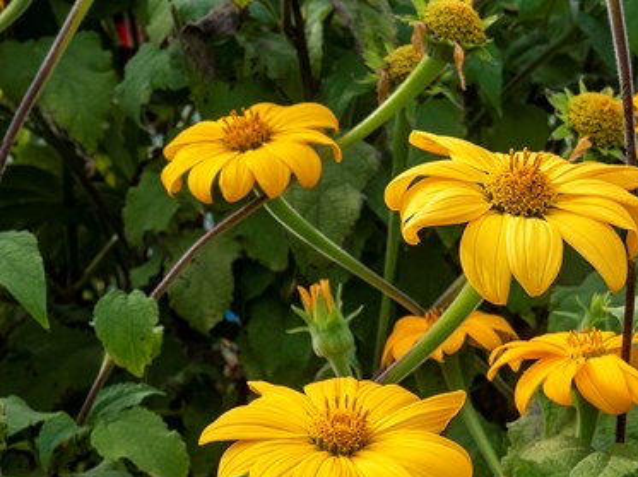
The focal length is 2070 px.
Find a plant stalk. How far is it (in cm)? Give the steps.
Position in the image: (336, 252)
Endpoints: (265, 202), (423, 313)
Size in the image = √((423 - 265)² + (313 - 202)²) = 193 px
Physical size ≈ 6.0 cm
Distance = focal length · physical size / size in the image = 2070 · 6.0 / 193 = 64.4 cm
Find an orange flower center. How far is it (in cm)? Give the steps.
Position in the image: (520, 187)
Endpoints: (510, 214), (537, 153)
Size in the image = √((537 - 510)² + (214 - 153)²) = 67 px
Physical size ≈ 1.8 cm
Distance = focal length · physical size / size in the image = 2070 · 1.8 / 67 = 55.6 cm
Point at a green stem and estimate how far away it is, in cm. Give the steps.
Position in the image: (392, 228)
Endpoints: (378, 365), (402, 111)
Size in the image = √((402 - 378)² + (365 - 111)²) = 255 px
Physical size ≈ 8.6 cm
Distance = focal length · physical size / size in the image = 2070 · 8.6 / 255 = 69.8 cm
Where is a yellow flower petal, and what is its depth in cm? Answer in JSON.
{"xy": [428, 460], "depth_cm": 54.4}
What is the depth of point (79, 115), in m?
0.753
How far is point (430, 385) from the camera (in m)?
0.703
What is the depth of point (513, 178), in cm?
55.6
